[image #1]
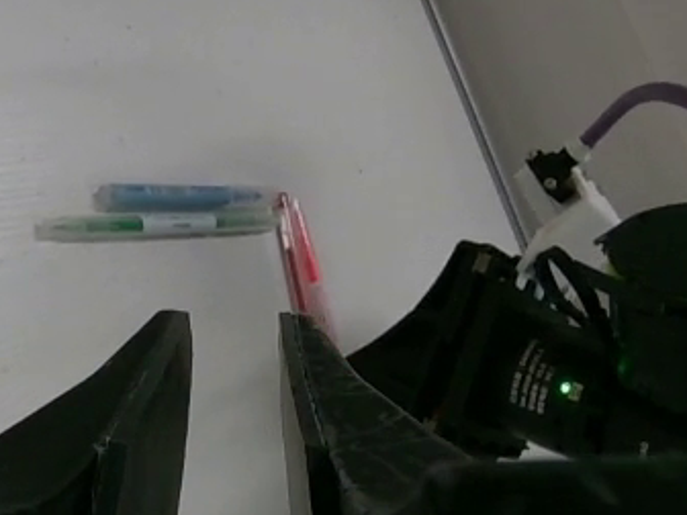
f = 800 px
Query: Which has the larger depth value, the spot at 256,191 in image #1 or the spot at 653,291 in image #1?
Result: the spot at 256,191 in image #1
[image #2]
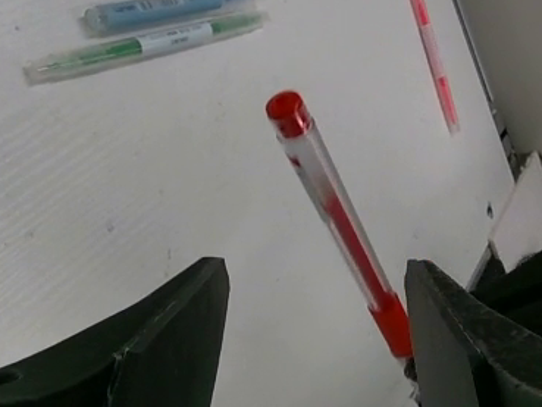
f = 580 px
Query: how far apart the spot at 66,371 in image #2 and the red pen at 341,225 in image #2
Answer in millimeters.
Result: 93 mm
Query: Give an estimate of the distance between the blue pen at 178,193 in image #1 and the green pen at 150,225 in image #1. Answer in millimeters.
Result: 27 mm
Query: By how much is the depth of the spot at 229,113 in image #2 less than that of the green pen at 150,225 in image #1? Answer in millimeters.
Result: 64 mm
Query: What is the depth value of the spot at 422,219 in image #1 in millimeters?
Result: 590 mm
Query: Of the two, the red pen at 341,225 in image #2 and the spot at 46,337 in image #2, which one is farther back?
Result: the spot at 46,337 in image #2
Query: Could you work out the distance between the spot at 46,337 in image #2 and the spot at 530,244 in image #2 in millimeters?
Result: 542 mm
